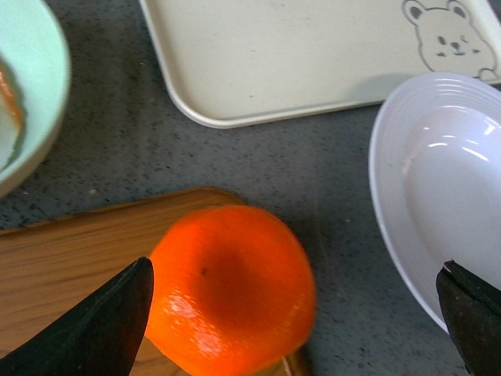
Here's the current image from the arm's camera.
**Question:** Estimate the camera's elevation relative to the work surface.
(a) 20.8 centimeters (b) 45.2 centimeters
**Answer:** a

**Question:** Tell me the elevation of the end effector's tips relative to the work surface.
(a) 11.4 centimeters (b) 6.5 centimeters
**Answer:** a

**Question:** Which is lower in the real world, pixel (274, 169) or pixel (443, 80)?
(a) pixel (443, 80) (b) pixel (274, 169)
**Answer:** b

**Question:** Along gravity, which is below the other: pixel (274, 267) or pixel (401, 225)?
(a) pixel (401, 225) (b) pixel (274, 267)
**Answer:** a

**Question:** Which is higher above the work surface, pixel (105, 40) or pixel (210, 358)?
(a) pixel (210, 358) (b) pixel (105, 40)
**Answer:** a

